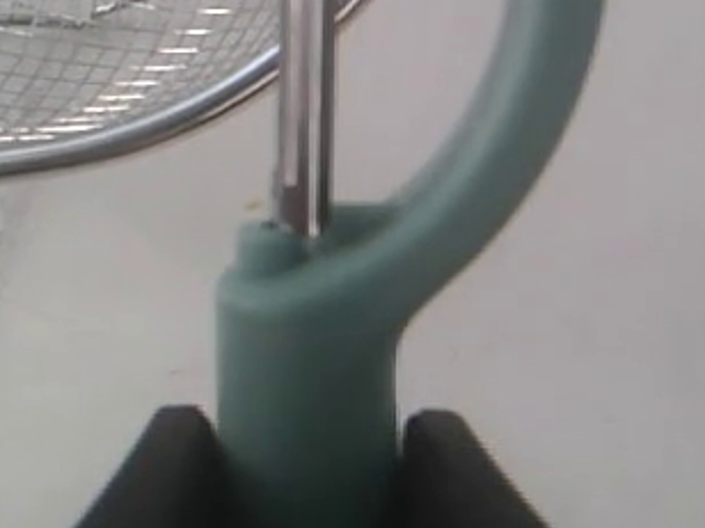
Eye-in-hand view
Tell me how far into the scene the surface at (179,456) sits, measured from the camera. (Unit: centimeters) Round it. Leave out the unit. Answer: 11
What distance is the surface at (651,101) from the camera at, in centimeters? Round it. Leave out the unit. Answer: 26
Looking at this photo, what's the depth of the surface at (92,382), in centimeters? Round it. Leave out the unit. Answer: 27
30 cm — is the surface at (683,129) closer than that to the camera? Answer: Yes
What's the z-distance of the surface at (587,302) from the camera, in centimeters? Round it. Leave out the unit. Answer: 26
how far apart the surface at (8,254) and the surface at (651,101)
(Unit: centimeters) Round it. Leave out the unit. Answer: 16
